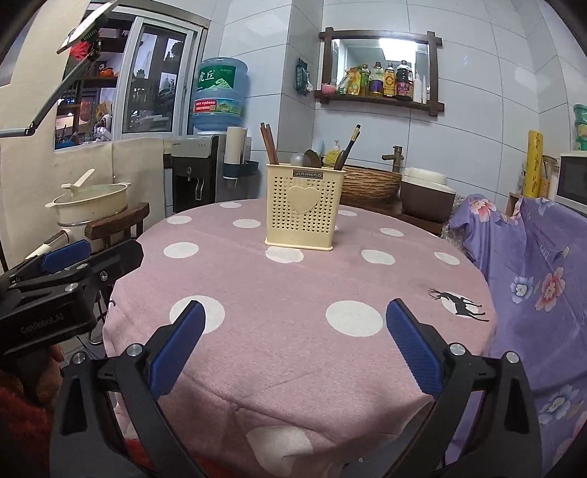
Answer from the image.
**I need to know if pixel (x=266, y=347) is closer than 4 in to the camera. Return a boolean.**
false

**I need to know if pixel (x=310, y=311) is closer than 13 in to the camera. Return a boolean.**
true

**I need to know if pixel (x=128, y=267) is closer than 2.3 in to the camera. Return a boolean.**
false

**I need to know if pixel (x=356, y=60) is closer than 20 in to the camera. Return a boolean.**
false

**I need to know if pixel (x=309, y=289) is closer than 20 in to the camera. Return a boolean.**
true

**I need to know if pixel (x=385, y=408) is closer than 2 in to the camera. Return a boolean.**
false

